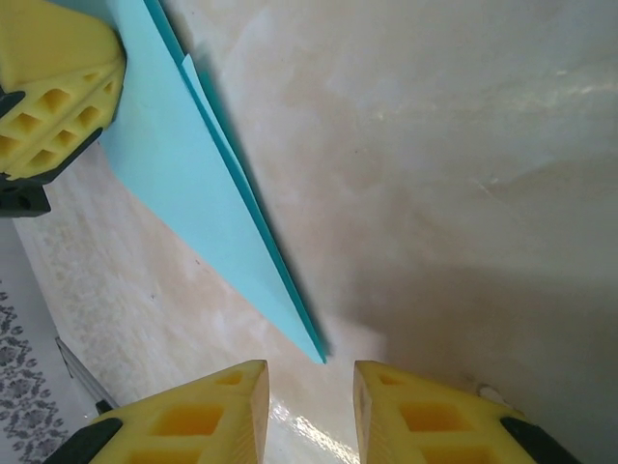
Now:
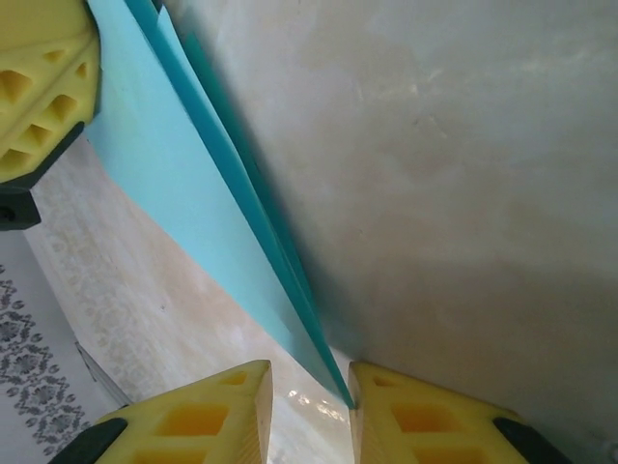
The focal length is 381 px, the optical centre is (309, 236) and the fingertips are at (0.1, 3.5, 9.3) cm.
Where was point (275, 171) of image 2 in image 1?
[258, 180]
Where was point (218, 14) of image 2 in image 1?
[222, 60]
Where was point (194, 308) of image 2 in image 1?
[181, 295]
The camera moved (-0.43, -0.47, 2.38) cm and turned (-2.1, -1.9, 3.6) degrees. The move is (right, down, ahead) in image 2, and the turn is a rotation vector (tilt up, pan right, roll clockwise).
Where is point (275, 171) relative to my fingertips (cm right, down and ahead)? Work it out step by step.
Same point in image 1: (258, 180)
Lens distortion: small
With the camera's turn undone = (258, 180) rotated by (2.1, 1.9, -3.6) degrees = (267, 169)
Shift in x = 267 − 275 = -8 px, too small to triangulate
Depth ≈ 8.4 cm
Right of the camera = (x − centre x) × depth / focal length = (275 − 309) × 8.4 / 381 = -0.7 cm
Down from the camera = (y − centre y) × depth / focal length = (171 − 236) × 8.4 / 381 = -1.4 cm
From the fingertips = (right, down, depth) − fingertips = (-0.7, -1.4, 8.4) − (0.1, 3.5, 9.3) = (-0.8, -4.9, -0.9) cm
Would the fingertips close on that exact spot? no
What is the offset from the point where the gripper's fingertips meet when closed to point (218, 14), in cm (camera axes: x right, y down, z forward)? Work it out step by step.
Same point in image 1: (222, 60)
Lens distortion: small
With the camera's turn undone = (222, 60) rotated by (2.1, 1.9, -3.6) degrees = (222, 50)
Shift in y = 50 − 14 = 36 px
Pixels from centre = 50 − 236 = -186 px
Depth = (focal length × move down − pixels from centre × move ahead) / shift = (381 × (-0.47) − (-186) × 2.38) / 36 = (-179.07 − (-442.68)) / 36 = 263.61 / 36 = 7.3 cm
Right of the camera = (x − centre x) × depth / focal length = (218 − 309) × 7.3 / 381 = -1.7 cm
Down from the camera = (y − centre y) × depth / focal length = (14 − 236) × 7.3 / 381 = -4.3 cm
From the fingertips = (right, down, depth) − fingertips = (-1.7, -4.3, 7.3) − (0.1, 3.5, 9.3) = (-1.8, -7.8, -2.0) cm
Would the fingertips close on that exact spot? no
